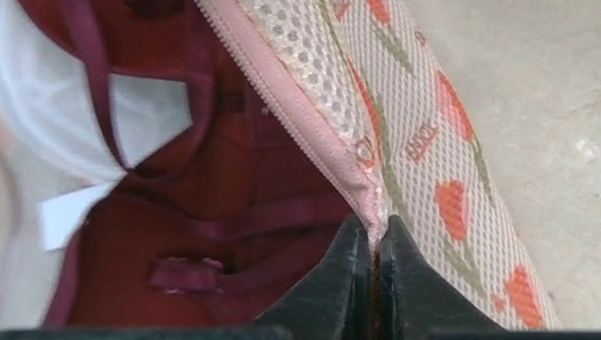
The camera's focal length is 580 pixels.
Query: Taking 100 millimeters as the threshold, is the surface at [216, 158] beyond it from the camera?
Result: Yes
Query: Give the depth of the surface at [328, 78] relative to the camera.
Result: 124 millimeters
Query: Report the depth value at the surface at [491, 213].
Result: 188 millimeters
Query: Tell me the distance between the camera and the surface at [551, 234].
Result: 243 millimeters
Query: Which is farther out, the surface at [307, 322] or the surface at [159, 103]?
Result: The surface at [159, 103]
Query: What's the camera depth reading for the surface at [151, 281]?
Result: 243 millimeters
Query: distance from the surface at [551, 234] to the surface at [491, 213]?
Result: 74 millimeters
